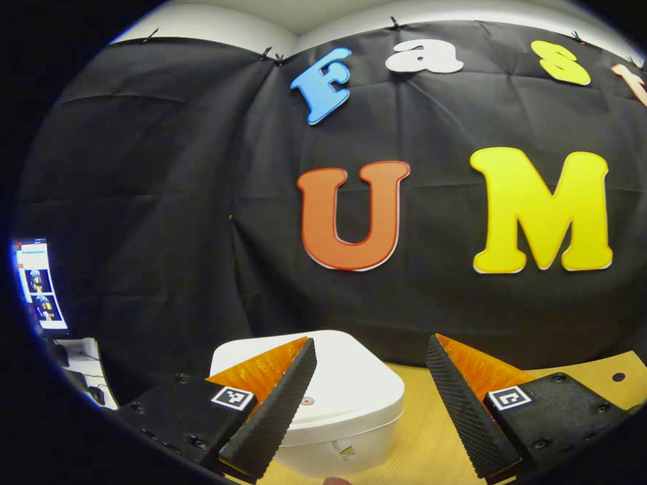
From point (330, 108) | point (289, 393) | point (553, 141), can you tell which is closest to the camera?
point (289, 393)

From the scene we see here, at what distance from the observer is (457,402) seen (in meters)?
0.07

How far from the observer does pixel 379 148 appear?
535 mm

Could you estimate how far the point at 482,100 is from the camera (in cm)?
37.2

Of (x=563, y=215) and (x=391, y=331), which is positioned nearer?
(x=563, y=215)

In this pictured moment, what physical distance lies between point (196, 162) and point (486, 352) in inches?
40.11

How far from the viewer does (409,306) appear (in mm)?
486

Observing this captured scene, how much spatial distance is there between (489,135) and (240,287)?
86.1 cm

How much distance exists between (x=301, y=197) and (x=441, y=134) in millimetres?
413

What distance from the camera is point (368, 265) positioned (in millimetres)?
538

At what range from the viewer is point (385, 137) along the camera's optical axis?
527 mm

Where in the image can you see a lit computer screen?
(37,285)

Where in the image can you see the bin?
[331, 415]

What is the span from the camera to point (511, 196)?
350mm

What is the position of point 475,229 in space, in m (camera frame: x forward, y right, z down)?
(0.401, 0.298, -0.030)

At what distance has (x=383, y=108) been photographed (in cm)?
53.2

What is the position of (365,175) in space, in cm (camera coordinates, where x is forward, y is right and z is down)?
(54.9, 9.7, -18.4)

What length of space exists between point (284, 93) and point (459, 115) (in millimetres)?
626

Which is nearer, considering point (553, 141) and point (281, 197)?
point (553, 141)
